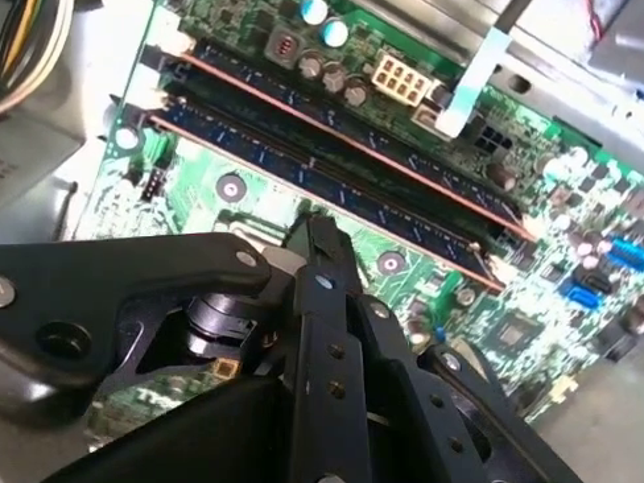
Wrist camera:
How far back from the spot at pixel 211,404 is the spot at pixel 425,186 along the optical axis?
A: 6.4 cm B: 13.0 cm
B
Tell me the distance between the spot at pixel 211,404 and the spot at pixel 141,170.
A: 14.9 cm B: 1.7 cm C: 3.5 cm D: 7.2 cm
A
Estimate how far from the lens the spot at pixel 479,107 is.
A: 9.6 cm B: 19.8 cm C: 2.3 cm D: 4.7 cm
B
